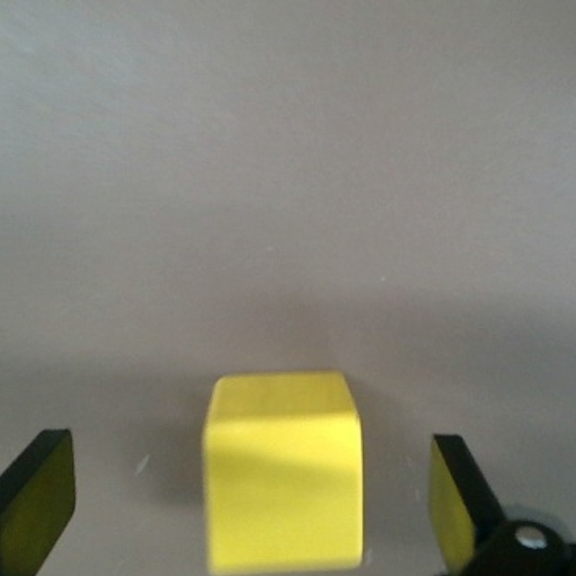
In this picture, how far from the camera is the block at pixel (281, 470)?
Looks like 19.2 cm.
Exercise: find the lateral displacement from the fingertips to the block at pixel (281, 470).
About 0.6 cm right, I think.
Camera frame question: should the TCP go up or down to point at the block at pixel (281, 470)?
It has to go down to point at the block at pixel (281, 470).
